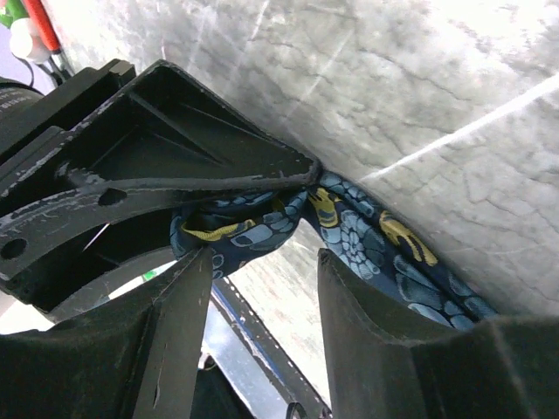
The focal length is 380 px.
How much further from the camera does pixel (x=238, y=215) appear to be than pixel (x=408, y=147), in centimetres?
=> ~3.6 centimetres.
Which of these two is further from the camera: pixel (x=541, y=35), pixel (x=525, y=272)?
=> Pixel (x=525, y=272).
depth of pixel (x=403, y=210) relative to pixel (x=192, y=328), how much more
In centimetres, please.
=> ~2.3 centimetres.
